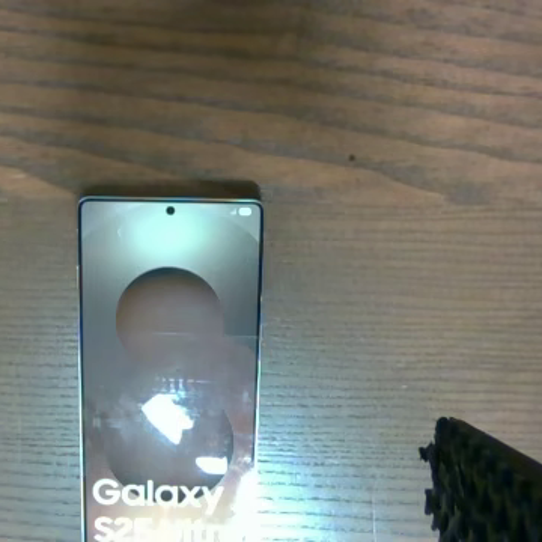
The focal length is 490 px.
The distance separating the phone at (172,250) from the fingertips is 5 in.
